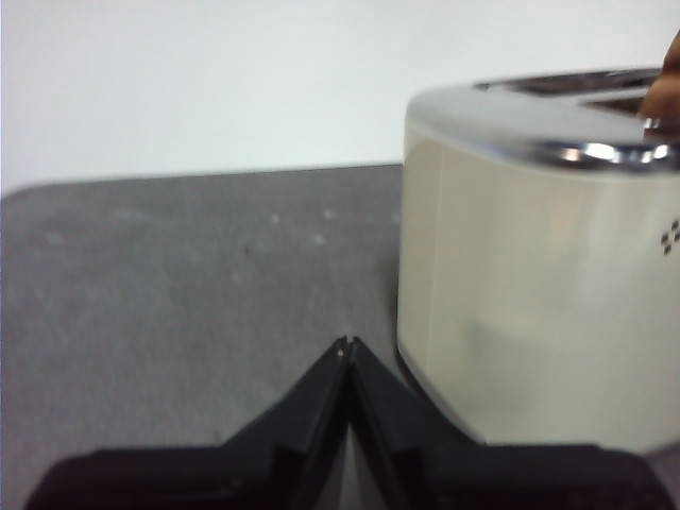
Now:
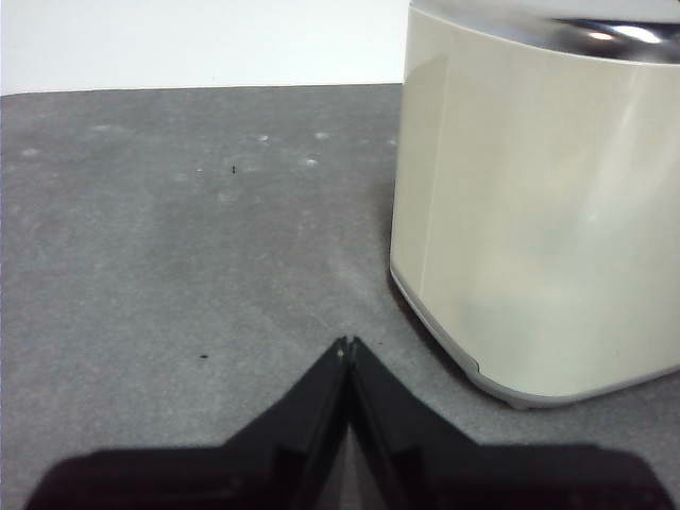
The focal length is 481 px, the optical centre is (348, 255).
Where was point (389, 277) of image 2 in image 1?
[396, 354]
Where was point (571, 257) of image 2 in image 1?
[565, 336]
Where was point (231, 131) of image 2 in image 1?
[244, 213]
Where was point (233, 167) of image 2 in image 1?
[246, 248]
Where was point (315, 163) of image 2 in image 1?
[323, 241]
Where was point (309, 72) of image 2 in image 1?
[317, 156]
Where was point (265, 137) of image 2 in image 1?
[276, 218]
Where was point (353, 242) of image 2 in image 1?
[361, 318]
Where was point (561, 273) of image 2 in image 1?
[558, 351]
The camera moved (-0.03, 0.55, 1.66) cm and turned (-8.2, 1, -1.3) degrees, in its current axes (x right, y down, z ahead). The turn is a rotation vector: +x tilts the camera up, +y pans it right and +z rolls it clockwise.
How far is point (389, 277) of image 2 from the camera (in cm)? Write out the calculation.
In image 1: (396, 354)
Lens distortion: small
Corrected for the turn = (396, 354) rotated by (8.2, -1, 1.3) degrees = (385, 285)
Shift in y = 285 - 277 = 8 px, too small to triangulate
Depth by eye ~ 32.8 cm
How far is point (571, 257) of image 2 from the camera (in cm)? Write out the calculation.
In image 1: (565, 336)
Lens distortion: small
Corrected for the turn = (565, 336) rotated by (8.2, -1, 1.3) degrees = (551, 271)
Shift in x = 551 - 571 = -20 px
Pixels from centre = 551 - 348 = 203 px
Depth = (focal length * move right - pixels from centre * move ahead) / shift = (481 * (-0.03) - 203 * 1.66) / (-20) = (-14.43 - 336.98) / (-20) = -351.41 / (-20) = 17.6 cm
